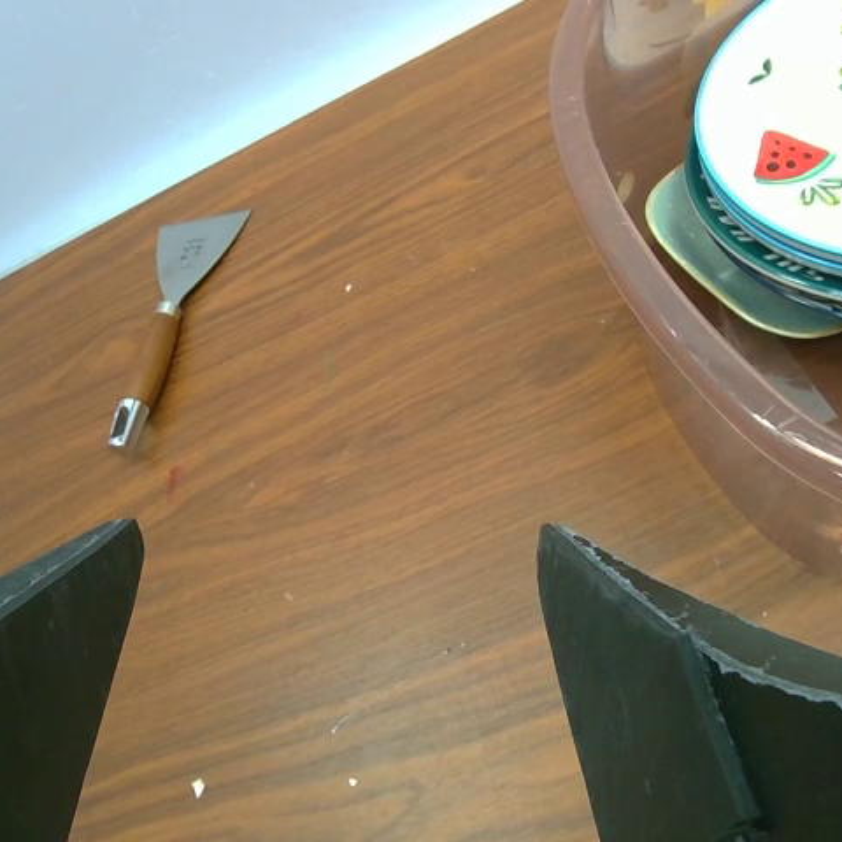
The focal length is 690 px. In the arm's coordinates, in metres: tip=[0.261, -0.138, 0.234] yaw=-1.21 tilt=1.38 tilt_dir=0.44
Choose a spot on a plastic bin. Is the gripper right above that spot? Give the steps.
Plastic bin: at (806, 430)
Going straight down, the gripper lands at: (516, 692)
Gap right in the image ≈ 0.112 m
Gap up in the image ≈ 0.038 m
Image right, in the arm's axes = (cos(yaw), sin(yaw)) = (cos(-1.21), sin(-1.21)) = (0.353, -0.936)
Image up, in the arm's axes = (-sin(yaw), cos(yaw)) = (0.936, 0.353)
Move = gap right × image right + gap up × image up = 0.112 × (0.353, -0.936) + 0.038 × (0.936, 0.353) = (0.075, -0.091) m
Target = tip + move = (0.261, -0.138) + (0.075, -0.091) = (0.336, -0.229) m
Length of the move = √(0.075² + (-0.091)²) = 0.118 m
Lined up (within 0.02 m)? 0.118 ≥ 0.02, so no
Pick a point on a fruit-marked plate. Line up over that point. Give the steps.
Fruit-marked plate: at (809, 113)
Going straight down, the gripper lands at: (516, 692)
Gap right in the image ≈ 0.186 m
Gap up in the image ≈ 0.248 m
Image right, in the arm's axes = (cos(yaw), sin(yaw)) = (cos(-1.21), sin(-1.21)) = (0.353, -0.936)
Image up, in the arm's axes = (-sin(yaw), cos(yaw)) = (0.936, 0.353)
Move = gap right × image right + gap up × image up = 0.186 × (0.353, -0.936) + 0.248 × (0.936, 0.353) = (0.298, -0.087) m
Target = tip + move = (0.261, -0.138) + (0.298, -0.087) = (0.559, -0.225) m
Length of the move = √(0.298² + (-0.087)²) = 0.310 m
Lined up before the move (within 0.02 m)? 0.310 ≥ 0.02, so no
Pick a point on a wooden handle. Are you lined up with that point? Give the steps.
Wooden handle: at (155, 360)
Going straight down, the gripper lands at: (516, 692)
Gap right in the image ≈ -0.229 m
Gap up in the image ≈ 0.233 m
Image right, in the arm's axes = (cos(yaw), sin(yaw)) = (cos(-1.21), sin(-1.21)) = (0.353, -0.936)
Image up, in the arm's axes = (-sin(yaw), cos(yaw)) = (0.936, 0.353)
Move = gap right × image right + gap up × image up = -0.229 × (0.353, -0.936) + 0.233 × (0.936, 0.353) = (0.137, 0.297) m
Target = tip + move = (0.261, -0.138) + (0.137, 0.297) = (0.398, 0.159) m
Length of the move = √(0.137² + 0.297²) = 0.327 m
Lined up (within 0.02 m)? 0.327 ≥ 0.02, so no
